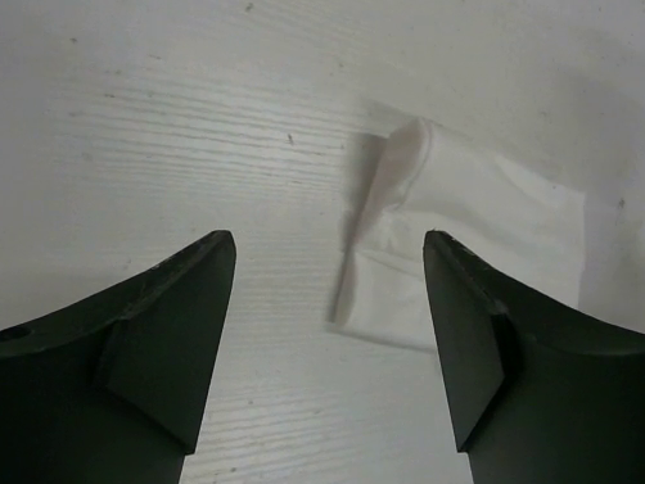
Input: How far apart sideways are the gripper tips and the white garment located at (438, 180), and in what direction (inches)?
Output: Probably 2.3 in to the right.
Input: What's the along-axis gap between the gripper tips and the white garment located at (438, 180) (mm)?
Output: It's 97 mm.
